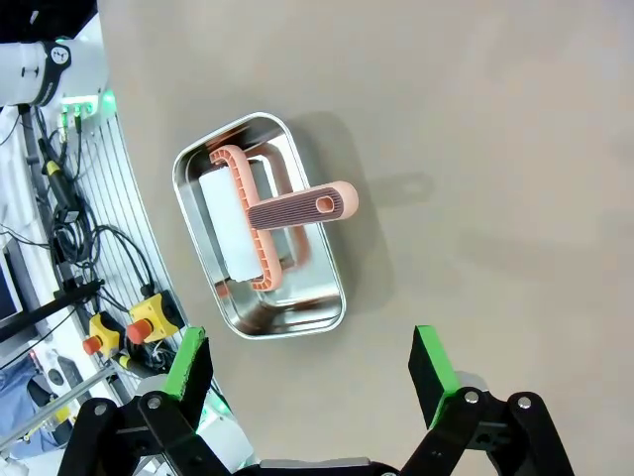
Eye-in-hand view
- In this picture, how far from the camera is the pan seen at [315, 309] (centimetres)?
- Depth: 32.7 cm.
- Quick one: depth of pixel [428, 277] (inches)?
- The depth is 11.8 in.
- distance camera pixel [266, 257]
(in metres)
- 0.303 m.
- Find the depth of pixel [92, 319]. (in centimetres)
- Approximately 70.5 cm.
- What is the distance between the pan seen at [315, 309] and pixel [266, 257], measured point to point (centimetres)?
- I get 6.9 cm.
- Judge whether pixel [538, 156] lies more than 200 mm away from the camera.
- yep
